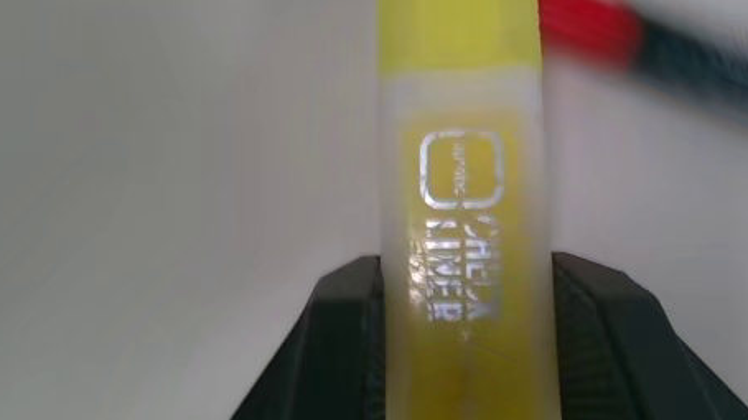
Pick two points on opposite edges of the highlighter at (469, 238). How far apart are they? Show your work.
True size: about 2.2 cm
Opposite edges: (383, 239), (546, 238)
Size in pixels = sqrt((546 - 383)^2 + (239 - 238)^2) = 163 px
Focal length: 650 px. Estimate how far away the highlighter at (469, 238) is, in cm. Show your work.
Depth = focal length * true size / size in pixels = 650 * 2.2 / 163 = 8.8 cm
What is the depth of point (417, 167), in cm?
9.0
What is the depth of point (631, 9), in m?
0.16
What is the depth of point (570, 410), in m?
0.08
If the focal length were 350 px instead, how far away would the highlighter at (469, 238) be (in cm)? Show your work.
Depth = focal length * true size / size in pixels = 350 * 2.2 / 163 = 4.7 cm
